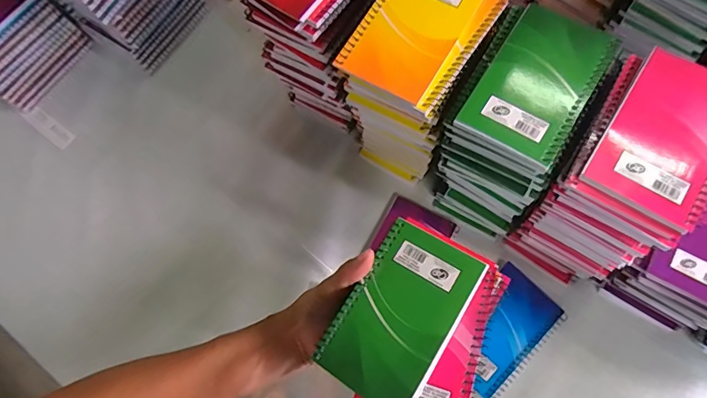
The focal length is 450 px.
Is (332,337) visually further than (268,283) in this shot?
No

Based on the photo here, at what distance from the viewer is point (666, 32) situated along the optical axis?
45.1 centimetres

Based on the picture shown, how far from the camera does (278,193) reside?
0.568 m

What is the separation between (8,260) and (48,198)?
94 mm

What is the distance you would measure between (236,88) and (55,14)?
235mm

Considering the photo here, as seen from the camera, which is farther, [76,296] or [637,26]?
[76,296]

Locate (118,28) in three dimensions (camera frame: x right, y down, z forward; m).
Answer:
(-0.283, -0.205, 0.549)

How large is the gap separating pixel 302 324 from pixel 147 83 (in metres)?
0.441

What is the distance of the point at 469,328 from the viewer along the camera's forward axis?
1.095ft

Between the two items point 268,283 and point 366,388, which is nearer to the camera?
point 366,388

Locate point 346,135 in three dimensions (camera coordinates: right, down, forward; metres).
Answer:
(-0.009, -0.083, 0.585)

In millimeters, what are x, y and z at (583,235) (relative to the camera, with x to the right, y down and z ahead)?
(208, 33, 401)

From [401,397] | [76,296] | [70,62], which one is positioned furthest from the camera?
[70,62]

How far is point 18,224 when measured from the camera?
636 millimetres

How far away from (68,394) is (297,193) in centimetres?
30.7

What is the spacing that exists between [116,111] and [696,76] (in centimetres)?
65.2

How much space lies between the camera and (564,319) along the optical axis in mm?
492

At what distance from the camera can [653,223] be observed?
1.066 ft

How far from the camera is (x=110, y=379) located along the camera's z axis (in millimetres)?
352

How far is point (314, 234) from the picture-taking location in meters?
0.550

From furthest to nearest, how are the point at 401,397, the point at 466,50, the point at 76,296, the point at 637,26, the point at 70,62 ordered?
the point at 70,62, the point at 76,296, the point at 637,26, the point at 466,50, the point at 401,397

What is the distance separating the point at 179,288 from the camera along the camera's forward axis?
0.539m

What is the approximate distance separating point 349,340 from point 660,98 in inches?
12.08
